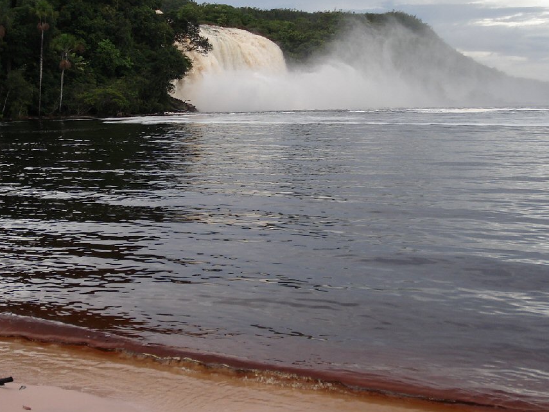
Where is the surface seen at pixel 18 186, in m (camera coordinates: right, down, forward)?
(-7.46, -0.58, 18.89)

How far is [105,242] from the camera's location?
11640mm

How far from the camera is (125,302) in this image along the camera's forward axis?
8.29 meters

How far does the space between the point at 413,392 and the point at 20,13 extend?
63630mm

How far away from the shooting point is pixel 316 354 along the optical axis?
6723 millimetres

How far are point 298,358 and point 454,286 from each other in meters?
3.26

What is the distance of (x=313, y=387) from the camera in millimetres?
5986

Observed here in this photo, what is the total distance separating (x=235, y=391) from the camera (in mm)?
5819

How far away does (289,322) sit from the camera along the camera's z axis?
7653 mm

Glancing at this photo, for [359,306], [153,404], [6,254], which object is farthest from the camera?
[6,254]

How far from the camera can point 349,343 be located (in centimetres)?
706

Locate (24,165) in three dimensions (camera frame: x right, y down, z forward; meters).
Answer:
(-9.33, -1.50, 24.17)

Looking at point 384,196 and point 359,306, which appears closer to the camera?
point 359,306

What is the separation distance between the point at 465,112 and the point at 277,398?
6920 centimetres

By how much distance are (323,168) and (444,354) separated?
15.5m

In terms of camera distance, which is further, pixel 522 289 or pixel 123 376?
pixel 522 289

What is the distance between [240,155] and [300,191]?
9615mm

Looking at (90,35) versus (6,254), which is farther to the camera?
(90,35)

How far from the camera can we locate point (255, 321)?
768 cm

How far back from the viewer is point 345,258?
10.4 m

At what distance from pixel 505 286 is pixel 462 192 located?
8.02 metres

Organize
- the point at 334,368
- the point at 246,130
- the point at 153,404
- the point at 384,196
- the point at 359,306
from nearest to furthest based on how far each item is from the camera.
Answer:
the point at 153,404
the point at 334,368
the point at 359,306
the point at 384,196
the point at 246,130

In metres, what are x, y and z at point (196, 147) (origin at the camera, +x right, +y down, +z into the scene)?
(-3.66, -2.73, 30.74)
